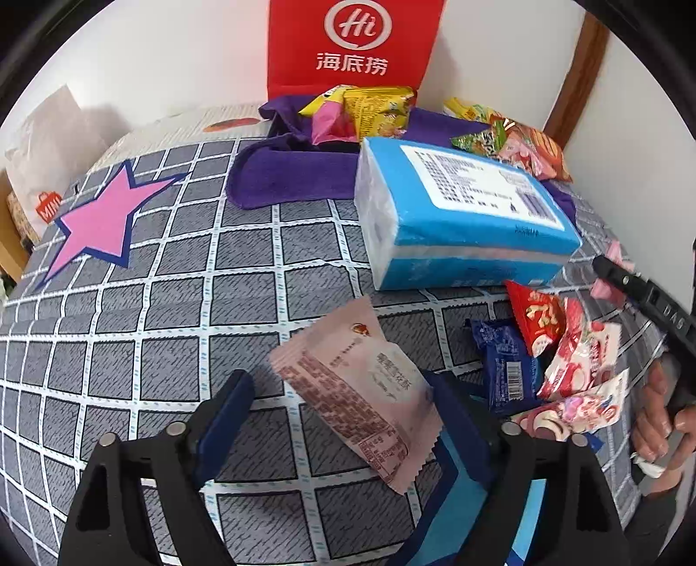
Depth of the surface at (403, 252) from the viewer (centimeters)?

12.5 centimeters

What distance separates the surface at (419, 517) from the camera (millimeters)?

84 millimeters

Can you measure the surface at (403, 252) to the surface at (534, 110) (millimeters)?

706 millimeters

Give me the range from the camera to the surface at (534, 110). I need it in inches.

16.1 inches

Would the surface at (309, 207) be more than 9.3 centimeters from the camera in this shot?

yep

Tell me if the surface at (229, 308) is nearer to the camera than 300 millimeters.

yep

